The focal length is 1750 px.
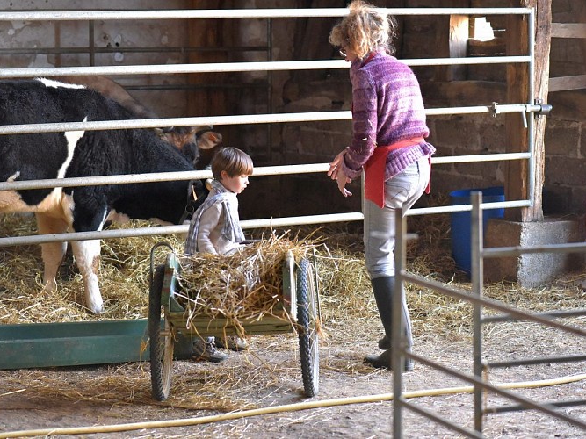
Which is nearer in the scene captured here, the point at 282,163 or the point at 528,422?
the point at 528,422

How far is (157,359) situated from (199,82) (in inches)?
490

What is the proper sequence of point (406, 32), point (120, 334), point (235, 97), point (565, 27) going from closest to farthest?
point (120, 334) < point (565, 27) < point (406, 32) < point (235, 97)

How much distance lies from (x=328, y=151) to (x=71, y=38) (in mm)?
2949

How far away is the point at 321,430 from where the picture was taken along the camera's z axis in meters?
6.96

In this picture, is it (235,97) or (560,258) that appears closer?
(560,258)

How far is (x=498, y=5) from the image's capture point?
1415cm

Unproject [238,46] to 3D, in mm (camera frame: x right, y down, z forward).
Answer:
(-607, -1924, 19480)

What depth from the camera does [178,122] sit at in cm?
985

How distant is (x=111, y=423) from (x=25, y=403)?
0.64 meters

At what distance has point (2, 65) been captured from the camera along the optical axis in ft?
57.9

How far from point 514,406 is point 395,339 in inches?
19.7

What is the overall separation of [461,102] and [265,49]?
5.13m

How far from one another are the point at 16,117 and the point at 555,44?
466 centimetres

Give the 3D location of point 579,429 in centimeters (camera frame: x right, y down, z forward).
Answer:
(115, 85, 703)

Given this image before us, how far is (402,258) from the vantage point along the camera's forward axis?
16.1ft

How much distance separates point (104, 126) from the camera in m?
9.70

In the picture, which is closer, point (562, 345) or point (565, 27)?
point (562, 345)

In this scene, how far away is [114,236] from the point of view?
9.87m

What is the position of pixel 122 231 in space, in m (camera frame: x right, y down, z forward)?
(-0.97, 0.07, 9.91)

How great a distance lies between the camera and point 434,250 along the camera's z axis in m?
13.7

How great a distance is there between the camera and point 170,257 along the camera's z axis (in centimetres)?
731

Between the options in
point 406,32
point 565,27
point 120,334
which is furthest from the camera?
point 406,32
